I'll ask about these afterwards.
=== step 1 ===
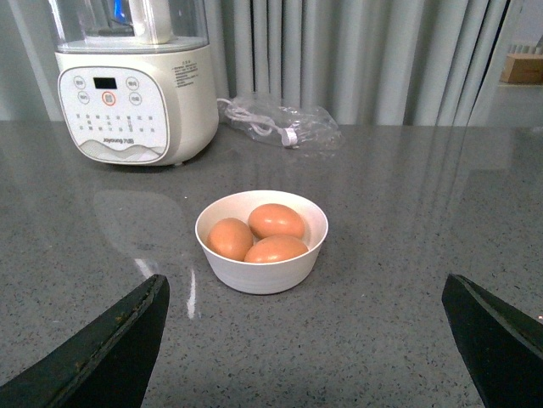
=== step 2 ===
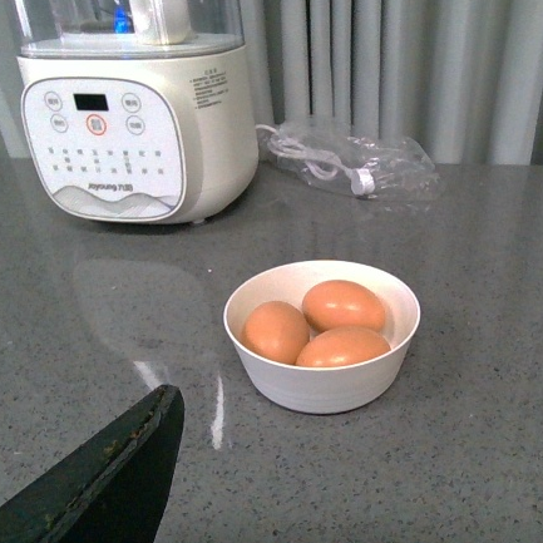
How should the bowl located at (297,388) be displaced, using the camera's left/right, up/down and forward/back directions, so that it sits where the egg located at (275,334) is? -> 1.5 centimeters left, 2.7 centimeters up, 2.1 centimeters forward
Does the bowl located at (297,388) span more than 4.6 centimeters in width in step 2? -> yep
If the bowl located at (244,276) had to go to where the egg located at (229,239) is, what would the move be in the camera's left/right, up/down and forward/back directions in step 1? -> 1.4 centimeters left, 2.7 centimeters up, 2.4 centimeters forward
